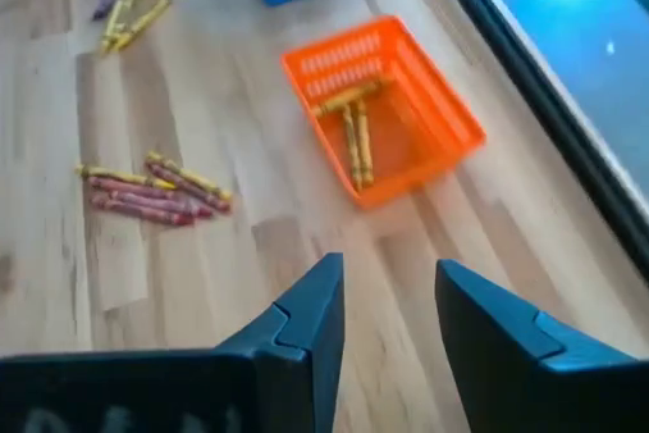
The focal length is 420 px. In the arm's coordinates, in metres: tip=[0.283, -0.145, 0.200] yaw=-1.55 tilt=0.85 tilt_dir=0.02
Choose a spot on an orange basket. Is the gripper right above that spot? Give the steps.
Orange basket: at (425, 130)
Where the gripper would land: (377, 370)
Gap right in the picture: about 0.047 m
Gap up in the picture: about 0.199 m
Picture right, in the arm's axes = (cos(yaw), sin(yaw)) = (cos(-1.55), sin(-1.55)) = (0.021, -1.000)
Picture up, in the arm's axes = (-sin(yaw), cos(yaw)) = (1.000, 0.021)
Move = gap right * picture right + gap up * picture up = 0.047 * (0.021, -1.000) + 0.199 * (1.000, 0.021) = (0.200, -0.043) m
Goal = tip + move = (0.283, -0.145) + (0.200, -0.043) = (0.483, -0.188) m
Length of the move = sqrt(0.200^2 + (-0.043)^2) = 0.205 m
Lined up (within 0.02 m)? 0.205 >= 0.02, so no
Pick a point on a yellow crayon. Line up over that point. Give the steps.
Yellow crayon: at (362, 132)
Where the gripper would land: (377, 370)
Gap right in the picture: about -0.009 m
Gap up in the picture: about 0.196 m
Picture right, in the arm's axes = (cos(yaw), sin(yaw)) = (cos(-1.55), sin(-1.55)) = (0.021, -1.000)
Picture up, in the arm's axes = (-sin(yaw), cos(yaw)) = (1.000, 0.021)
Move = gap right * picture right + gap up * picture up = -0.009 * (0.021, -1.000) + 0.196 * (1.000, 0.021) = (0.196, 0.013) m
Goal = tip + move = (0.283, -0.145) + (0.196, 0.013) = (0.479, -0.132) m
Length of the move = sqrt(0.196^2 + 0.013^2) = 0.196 m
Lined up to begin with (within 0.02 m)? 0.196 >= 0.02, so no
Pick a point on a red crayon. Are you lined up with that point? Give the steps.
Red crayon: at (172, 219)
Where the gripper would land: (377, 370)
Gap right in the picture: about -0.169 m
Gap up in the picture: about 0.116 m
Picture right, in the arm's axes = (cos(yaw), sin(yaw)) = (cos(-1.55), sin(-1.55)) = (0.021, -1.000)
Picture up, in the arm's axes = (-sin(yaw), cos(yaw)) = (1.000, 0.021)
Move = gap right * picture right + gap up * picture up = -0.169 * (0.021, -1.000) + 0.116 * (1.000, 0.021) = (0.112, 0.171) m
Goal = tip + move = (0.283, -0.145) + (0.112, 0.171) = (0.395, 0.026) m
Length of the move = sqrt(0.112^2 + 0.171^2) = 0.204 m
Lined up (within 0.02 m)? 0.204 >= 0.02, so no
